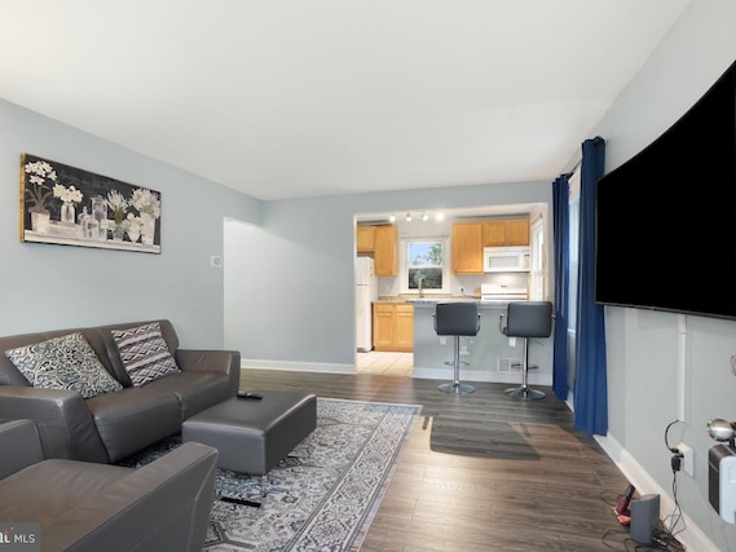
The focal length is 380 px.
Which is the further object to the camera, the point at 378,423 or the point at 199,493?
the point at 378,423

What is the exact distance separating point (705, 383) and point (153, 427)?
311cm

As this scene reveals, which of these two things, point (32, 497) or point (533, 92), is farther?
point (533, 92)

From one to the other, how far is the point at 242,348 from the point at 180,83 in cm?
429

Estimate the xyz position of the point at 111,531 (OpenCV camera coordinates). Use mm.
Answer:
(-674, 674, 983)

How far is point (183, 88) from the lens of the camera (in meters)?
2.47

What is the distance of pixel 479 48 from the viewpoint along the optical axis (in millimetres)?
2060

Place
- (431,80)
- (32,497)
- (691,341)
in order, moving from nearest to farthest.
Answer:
(32,497), (691,341), (431,80)

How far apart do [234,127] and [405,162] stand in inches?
68.7

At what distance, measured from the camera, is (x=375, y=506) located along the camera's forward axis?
2.12m

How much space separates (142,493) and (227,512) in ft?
3.80

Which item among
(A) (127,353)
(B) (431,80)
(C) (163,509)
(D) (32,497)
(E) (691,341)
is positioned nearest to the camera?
(C) (163,509)

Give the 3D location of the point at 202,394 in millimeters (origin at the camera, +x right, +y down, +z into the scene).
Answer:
(-1314, 944, 2969)

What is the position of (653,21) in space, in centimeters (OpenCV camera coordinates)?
(141, -125, 186)

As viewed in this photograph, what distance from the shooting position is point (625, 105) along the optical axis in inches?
97.9

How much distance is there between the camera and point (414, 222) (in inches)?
301

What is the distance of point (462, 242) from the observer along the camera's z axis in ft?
23.1

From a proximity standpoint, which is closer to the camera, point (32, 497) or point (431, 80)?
point (32, 497)

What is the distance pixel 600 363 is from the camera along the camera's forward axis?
9.25 ft

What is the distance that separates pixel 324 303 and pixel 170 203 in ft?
7.91

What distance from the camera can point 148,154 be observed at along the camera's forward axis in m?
3.72

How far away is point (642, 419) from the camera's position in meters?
2.27

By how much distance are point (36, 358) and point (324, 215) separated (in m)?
3.72
